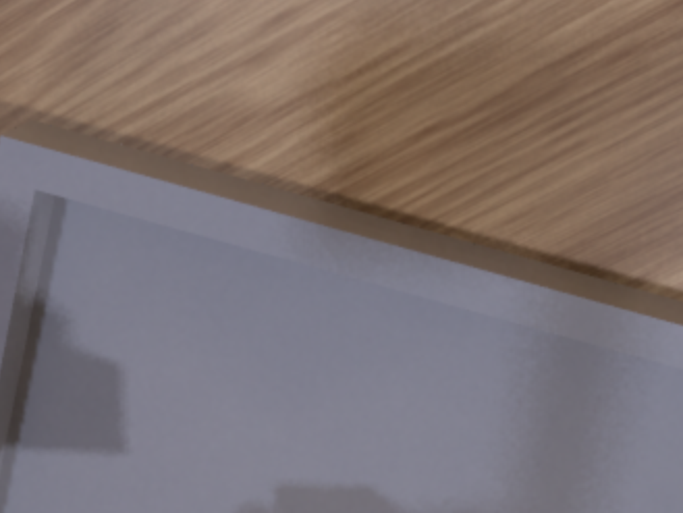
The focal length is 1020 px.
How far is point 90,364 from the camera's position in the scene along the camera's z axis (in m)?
0.21

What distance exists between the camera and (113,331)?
0.669 ft

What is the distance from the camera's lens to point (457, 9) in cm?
19.2

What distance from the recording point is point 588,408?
0.21m

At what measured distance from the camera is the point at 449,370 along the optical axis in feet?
0.68

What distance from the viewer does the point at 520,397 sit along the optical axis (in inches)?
8.20

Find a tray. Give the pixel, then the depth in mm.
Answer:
(397, 457), 212 mm

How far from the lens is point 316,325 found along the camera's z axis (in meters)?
0.20
